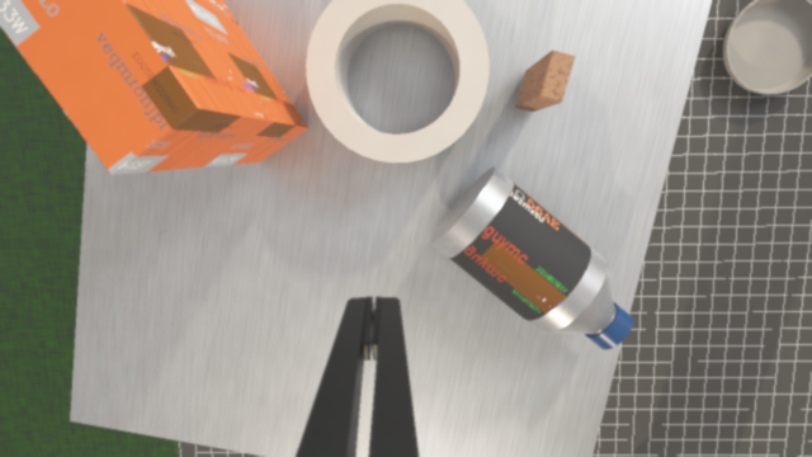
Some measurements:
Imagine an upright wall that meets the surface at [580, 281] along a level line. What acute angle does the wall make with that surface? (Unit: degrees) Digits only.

69

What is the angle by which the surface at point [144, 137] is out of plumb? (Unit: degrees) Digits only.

89

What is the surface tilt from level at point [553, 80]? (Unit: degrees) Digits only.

0

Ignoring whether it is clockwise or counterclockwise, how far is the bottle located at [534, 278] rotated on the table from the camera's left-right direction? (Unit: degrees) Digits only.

39

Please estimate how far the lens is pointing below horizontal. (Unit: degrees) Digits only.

80

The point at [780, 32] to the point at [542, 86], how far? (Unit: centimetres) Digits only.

19

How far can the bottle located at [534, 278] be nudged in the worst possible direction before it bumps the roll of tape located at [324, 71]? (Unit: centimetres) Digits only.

3

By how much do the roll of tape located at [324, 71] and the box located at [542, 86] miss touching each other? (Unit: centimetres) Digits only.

3

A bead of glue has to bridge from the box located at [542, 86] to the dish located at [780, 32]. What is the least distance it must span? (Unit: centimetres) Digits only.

12

